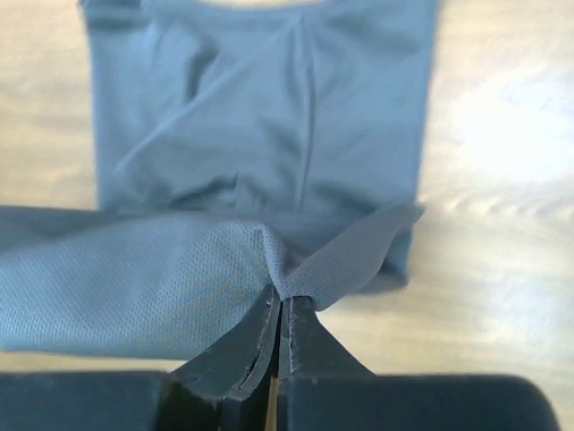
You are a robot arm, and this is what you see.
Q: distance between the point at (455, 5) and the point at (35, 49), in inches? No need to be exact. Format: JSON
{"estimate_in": 12}
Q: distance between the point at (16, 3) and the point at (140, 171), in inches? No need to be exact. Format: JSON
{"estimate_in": 6}
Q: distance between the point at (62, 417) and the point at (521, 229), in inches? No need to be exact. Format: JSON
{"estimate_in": 11}
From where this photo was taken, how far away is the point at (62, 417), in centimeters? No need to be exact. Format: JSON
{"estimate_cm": 3}
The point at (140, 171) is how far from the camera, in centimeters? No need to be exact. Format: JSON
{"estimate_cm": 33}
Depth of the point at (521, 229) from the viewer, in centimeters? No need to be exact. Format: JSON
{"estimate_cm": 27}
